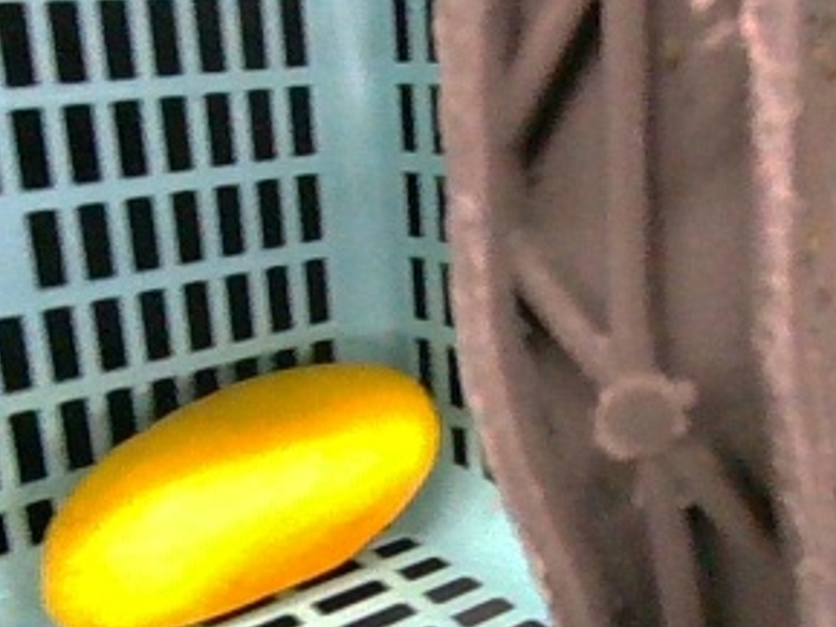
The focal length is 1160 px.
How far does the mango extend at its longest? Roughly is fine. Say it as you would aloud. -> eleven centimetres
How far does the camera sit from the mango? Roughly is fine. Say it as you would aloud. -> thirty centimetres
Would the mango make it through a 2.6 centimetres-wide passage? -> no
